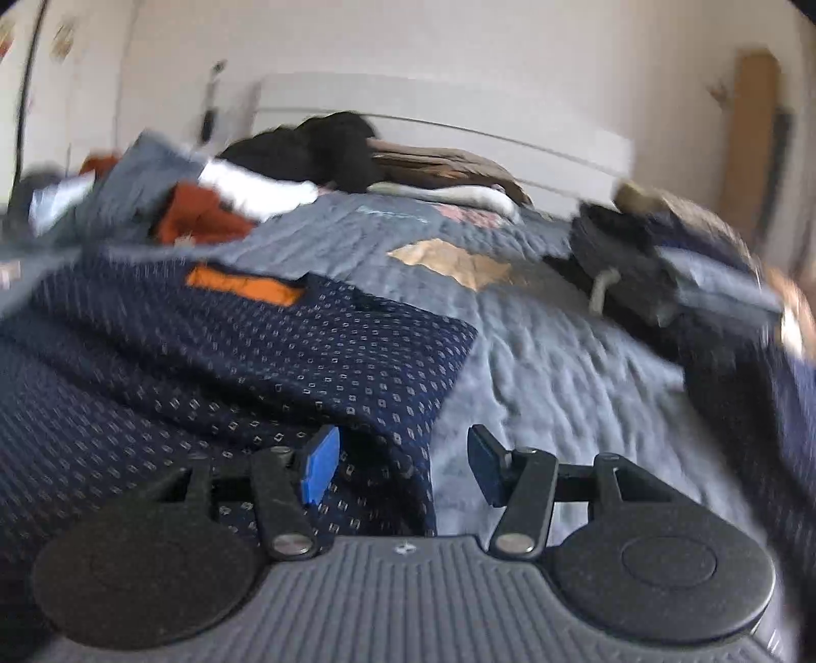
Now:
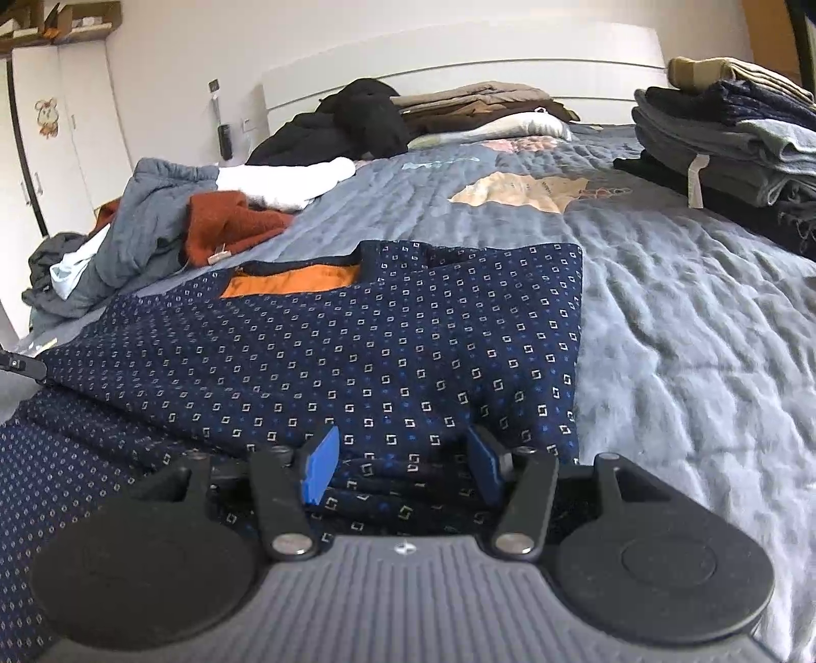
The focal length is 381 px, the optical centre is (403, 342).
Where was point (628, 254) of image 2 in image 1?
[515, 335]
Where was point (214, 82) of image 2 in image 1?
[221, 65]
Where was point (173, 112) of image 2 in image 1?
[172, 80]
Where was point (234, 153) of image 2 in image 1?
[212, 137]
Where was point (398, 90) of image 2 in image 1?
[377, 132]
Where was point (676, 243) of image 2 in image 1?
[560, 336]
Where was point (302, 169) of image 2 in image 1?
[274, 185]
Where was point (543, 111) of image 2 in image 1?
[500, 189]
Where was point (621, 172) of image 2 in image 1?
[545, 266]
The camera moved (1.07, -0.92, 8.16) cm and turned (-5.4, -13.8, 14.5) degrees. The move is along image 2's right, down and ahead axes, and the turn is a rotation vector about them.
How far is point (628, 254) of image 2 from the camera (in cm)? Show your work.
In image 1: (515, 335)
Lens distortion: too large to triangulate
Estimated depth ≈ 27.9 cm
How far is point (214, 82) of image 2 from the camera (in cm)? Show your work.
In image 1: (221, 65)
Lens distortion: too large to triangulate
Estimated depth ≈ 137.9 cm
